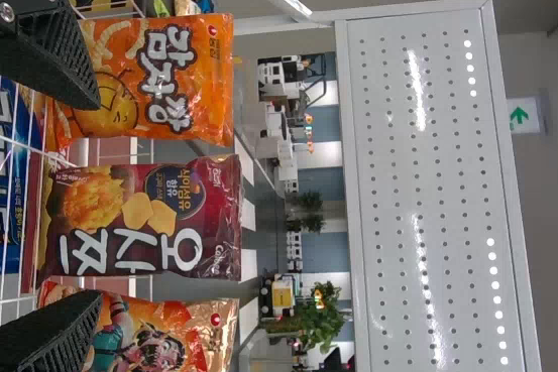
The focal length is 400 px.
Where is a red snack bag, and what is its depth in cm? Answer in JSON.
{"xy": [116, 220], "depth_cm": 43.1}
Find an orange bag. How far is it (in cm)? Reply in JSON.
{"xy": [163, 69], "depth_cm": 46.9}
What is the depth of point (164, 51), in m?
0.468
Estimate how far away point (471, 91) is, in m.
0.469
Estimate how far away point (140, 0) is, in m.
1.191
